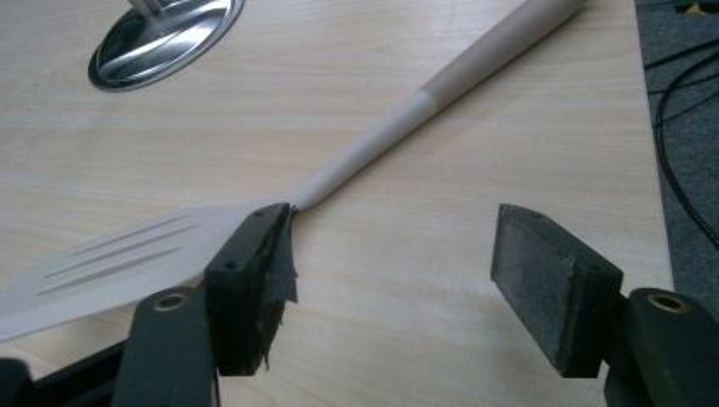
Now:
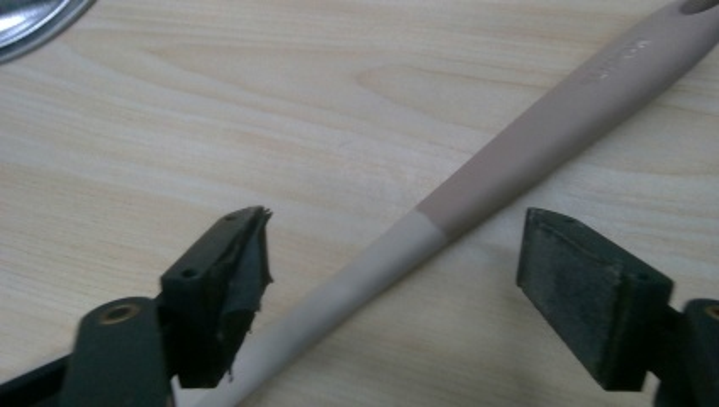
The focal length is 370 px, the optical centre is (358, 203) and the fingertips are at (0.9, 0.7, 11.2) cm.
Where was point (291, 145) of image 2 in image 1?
[338, 89]
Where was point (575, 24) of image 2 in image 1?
out of view
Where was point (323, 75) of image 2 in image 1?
[357, 51]
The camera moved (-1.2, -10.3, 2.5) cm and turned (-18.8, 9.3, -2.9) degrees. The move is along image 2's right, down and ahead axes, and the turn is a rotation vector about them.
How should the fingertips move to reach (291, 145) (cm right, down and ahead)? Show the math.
Match in image 1: (338, 89)
Lens distortion: small
Without the rotation = (338, 89) rotated by (18.8, -9.3, 2.9) degrees = (277, -73)
Shift in y = -73 − 145 = -218 px
Pixels from centre = -73 − 203 = -276 px
Depth = (focal length × move down − pixels from centre × move ahead) ÷ shift = (370 × (-10.3) − (-276) × 2.5) ÷ (-218) = (-3811 − (-690)) ÷ (-218) = -3121 ÷ (-218) = 14.3 cm
Right of the camera = (x − centre x) × depth ÷ focal length = (291 − 358) × 14.3 ÷ 370 = -2.6 cm
Down from the camera = (y − centre y) × depth ÷ focal length = (145 − 203) × 14.3 ÷ 370 = -2.2 cm
Offset = (right, down, depth) − fingertips = (-2.6, -2.2, 14.3) − (0.9, 0.7, 11.2) = (-3.5, -2.9, 3.1) cm
Between the fingers? no
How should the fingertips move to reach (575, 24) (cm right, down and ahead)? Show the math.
Match in image 1: out of view, so can't triangulate
Estimated depth ≈ 14.0 cm
Right of the camera = (x − centre x) × depth ÷ focal length = (575 − 358) × 14.0 ÷ 370 = 8.2 cm
Down from the camera = (y − centre y) × depth ÷ focal length = (24 − 203) × 14.0 ÷ 370 = -6.8 cm
Offset = (right, down, depth) − fingertips = (8.2, -6.8, 14.0) − (0.9, 0.7, 11.2) = (7.3, -7.5, 2.8) cm
Between the fingers? no
